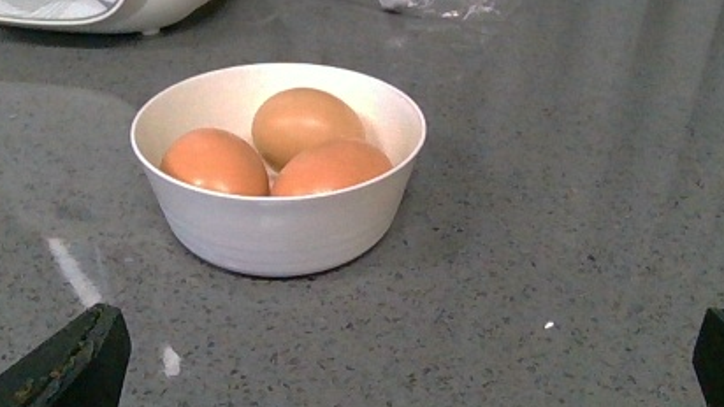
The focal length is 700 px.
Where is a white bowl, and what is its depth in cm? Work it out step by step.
Position in the image: (253, 235)
Edges: (144, 170), (412, 170)
Size in pixels = 412 − 144 = 268 px
True size ≈ 9.7 cm
Depth = focal length × true size / size in pixels = 700 × 9.7 / 268 = 25.3 cm
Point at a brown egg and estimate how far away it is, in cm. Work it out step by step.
Position in the image: (213, 160)
Edges: (170, 148), (265, 172)
Size in pixels = √((265 − 170)² + (172 − 148)²) = 98 px
True size ≈ 3.9 cm
Depth = focal length × true size / size in pixels = 700 × 3.9 / 98 = 27.9 cm
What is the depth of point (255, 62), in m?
0.46
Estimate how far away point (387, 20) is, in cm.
53.8
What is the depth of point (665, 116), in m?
0.41
